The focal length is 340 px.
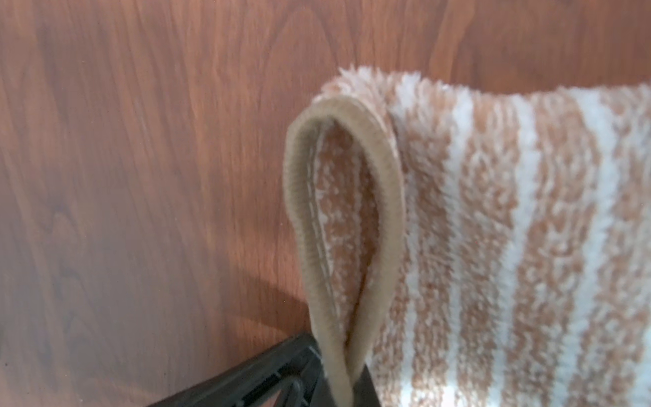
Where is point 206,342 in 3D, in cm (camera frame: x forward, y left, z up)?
(16.2, 5.4, -6.0)

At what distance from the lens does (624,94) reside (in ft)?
0.266

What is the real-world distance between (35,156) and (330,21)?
160 mm

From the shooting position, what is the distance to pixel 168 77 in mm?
135

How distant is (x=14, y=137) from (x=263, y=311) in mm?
148

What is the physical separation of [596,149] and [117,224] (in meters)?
0.188

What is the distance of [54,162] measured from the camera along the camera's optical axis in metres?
0.170

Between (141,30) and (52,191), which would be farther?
(52,191)

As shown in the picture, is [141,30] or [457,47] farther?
[141,30]

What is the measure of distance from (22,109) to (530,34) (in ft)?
0.706

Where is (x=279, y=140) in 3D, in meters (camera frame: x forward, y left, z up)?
(0.124, 0.016, 0.021)

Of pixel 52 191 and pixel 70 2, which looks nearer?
pixel 70 2

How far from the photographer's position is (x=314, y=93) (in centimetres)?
11.4

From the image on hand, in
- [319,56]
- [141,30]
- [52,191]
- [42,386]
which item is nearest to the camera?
[319,56]

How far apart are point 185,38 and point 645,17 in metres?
0.143

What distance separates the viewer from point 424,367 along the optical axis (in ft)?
0.391

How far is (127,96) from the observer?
144mm

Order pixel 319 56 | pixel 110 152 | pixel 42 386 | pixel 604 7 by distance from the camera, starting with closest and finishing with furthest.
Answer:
pixel 604 7 < pixel 319 56 < pixel 110 152 < pixel 42 386

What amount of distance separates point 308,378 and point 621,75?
13.2cm

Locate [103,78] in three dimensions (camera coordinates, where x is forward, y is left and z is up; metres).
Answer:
(0.147, 0.092, 0.049)

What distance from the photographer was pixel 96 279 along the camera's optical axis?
0.589 feet

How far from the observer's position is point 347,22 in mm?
105

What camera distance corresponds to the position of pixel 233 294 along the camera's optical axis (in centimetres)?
14.9
